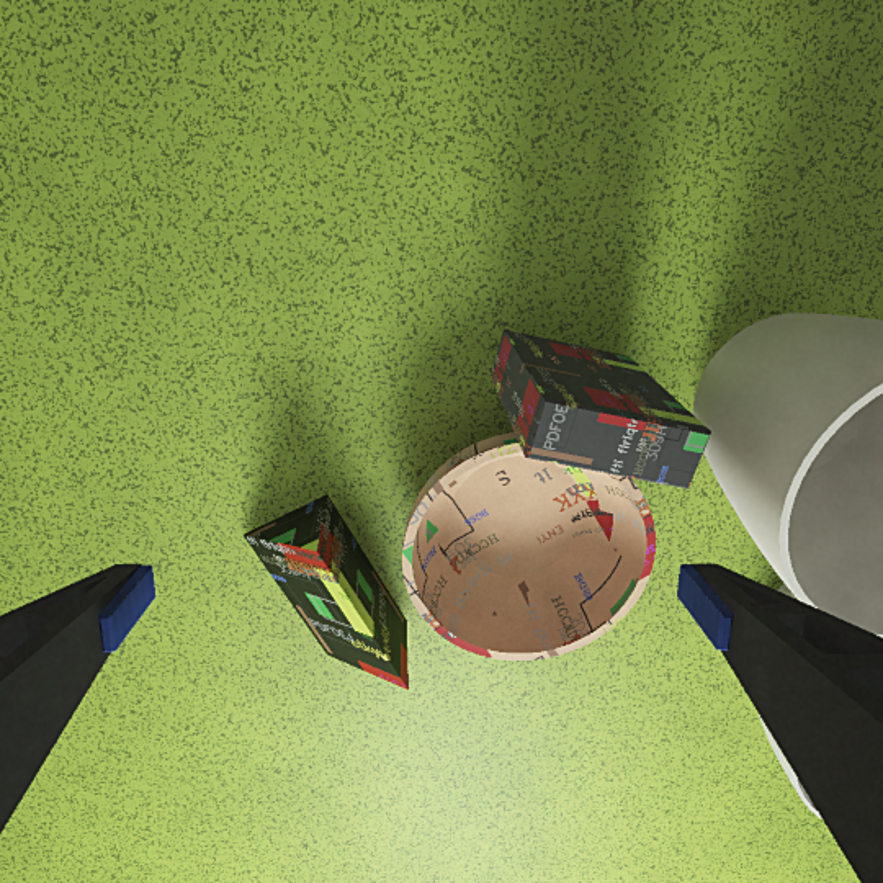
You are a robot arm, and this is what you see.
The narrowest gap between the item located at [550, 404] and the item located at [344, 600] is 8.3 centimeters.
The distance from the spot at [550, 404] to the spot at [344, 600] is 11.7 centimeters.
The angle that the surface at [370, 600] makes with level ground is 90 degrees.
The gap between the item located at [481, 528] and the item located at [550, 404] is 1.0 centimeters.
